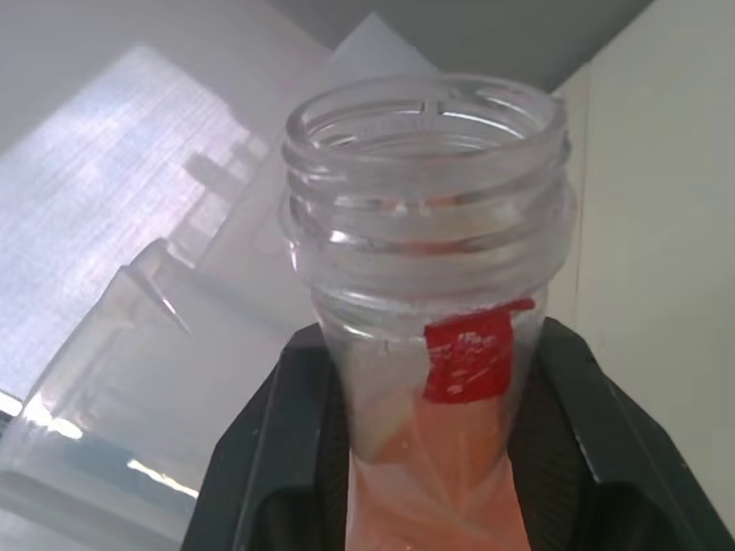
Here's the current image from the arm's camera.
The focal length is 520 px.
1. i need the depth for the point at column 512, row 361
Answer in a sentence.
Along the camera's viewing axis, the point at column 512, row 361 is 69 mm out.
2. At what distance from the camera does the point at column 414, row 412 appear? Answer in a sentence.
The range from the camera to the point at column 414, row 412 is 71 mm.
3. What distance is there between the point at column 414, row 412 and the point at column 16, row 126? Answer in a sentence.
The direct distance between the point at column 414, row 412 and the point at column 16, row 126 works out to 579 mm.
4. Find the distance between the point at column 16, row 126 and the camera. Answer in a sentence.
The distance from the camera to the point at column 16, row 126 is 505 mm.
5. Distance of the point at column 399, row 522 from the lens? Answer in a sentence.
The point at column 399, row 522 appears at a camera distance of 85 mm.
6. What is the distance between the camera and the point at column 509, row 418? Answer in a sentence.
The photo places the point at column 509, row 418 at a depth of 75 mm.
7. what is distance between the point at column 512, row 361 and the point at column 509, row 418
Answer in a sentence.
The segment joining the point at column 512, row 361 and the point at column 509, row 418 has a length of 11 mm.
